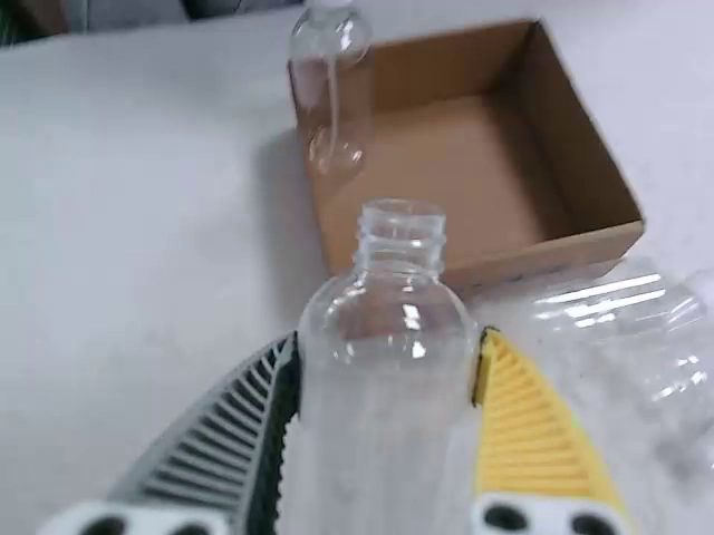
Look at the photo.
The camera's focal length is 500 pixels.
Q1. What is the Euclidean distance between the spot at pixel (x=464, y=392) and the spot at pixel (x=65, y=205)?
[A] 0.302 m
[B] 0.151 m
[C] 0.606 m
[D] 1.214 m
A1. [A] 0.302 m

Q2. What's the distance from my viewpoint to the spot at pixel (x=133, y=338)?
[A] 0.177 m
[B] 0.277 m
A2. [B] 0.277 m

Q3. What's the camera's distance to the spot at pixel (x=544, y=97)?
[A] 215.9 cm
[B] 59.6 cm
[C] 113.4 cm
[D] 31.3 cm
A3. [D] 31.3 cm

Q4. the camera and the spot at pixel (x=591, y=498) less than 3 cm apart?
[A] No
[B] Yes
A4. [A] No

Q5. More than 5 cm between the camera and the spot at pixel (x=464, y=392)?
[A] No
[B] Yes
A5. [B] Yes

